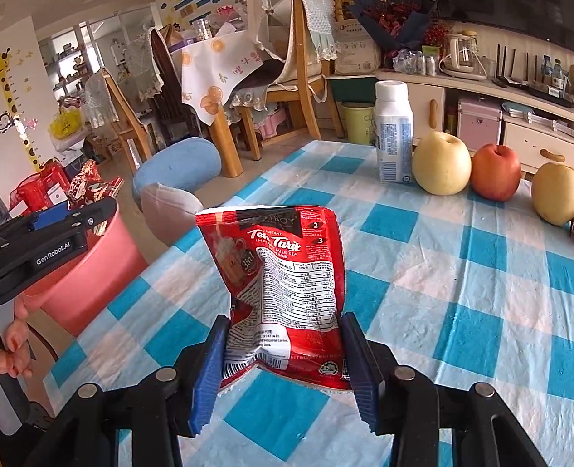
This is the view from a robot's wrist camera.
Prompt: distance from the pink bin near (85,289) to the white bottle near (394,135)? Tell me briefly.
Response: Best guess: 43.0 centimeters.

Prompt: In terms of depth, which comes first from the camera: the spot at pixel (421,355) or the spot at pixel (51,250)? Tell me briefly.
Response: Closer: the spot at pixel (51,250)

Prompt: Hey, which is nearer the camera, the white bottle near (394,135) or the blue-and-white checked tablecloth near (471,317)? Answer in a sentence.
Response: It's the blue-and-white checked tablecloth.

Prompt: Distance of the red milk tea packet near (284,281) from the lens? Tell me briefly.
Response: Approximately 11.8 centimeters.

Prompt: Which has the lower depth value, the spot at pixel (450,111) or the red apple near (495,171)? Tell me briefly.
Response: The red apple near (495,171), I think.

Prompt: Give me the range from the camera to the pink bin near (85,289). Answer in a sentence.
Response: It's about 27.8 centimeters away.

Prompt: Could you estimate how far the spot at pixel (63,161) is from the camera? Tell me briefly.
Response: About 222.3 centimeters from the camera.

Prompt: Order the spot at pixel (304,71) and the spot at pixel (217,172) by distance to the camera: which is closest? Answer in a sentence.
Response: The closer one is the spot at pixel (217,172).

